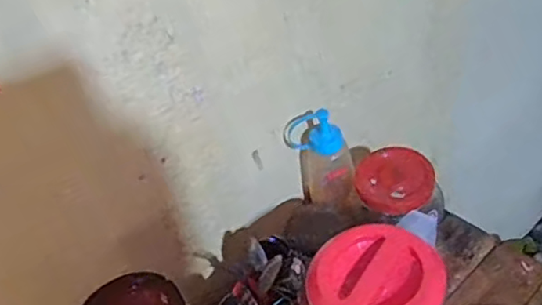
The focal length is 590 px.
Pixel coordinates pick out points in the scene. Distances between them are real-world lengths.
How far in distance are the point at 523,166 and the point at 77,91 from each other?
1.40 meters

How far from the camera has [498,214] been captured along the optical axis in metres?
1.75

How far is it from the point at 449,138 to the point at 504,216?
803 mm

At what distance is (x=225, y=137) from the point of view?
71.7cm

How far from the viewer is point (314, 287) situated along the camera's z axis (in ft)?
1.76

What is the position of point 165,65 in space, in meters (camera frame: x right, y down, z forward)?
(-0.099, -0.084, 0.627)

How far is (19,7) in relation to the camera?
0.52 metres

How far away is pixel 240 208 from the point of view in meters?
0.81

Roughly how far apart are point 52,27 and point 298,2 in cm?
27.6

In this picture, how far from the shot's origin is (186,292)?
0.78 metres

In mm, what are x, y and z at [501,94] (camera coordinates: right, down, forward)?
(647, -164, 1585)

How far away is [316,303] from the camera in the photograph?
0.53 metres

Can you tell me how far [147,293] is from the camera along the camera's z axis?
1.948 feet

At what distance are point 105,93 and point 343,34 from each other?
315 millimetres

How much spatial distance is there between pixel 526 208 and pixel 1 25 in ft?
5.12

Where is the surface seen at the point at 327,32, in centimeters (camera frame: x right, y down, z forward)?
(7.4, -14.7, 75.1)

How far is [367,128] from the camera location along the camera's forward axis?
91.2 centimetres
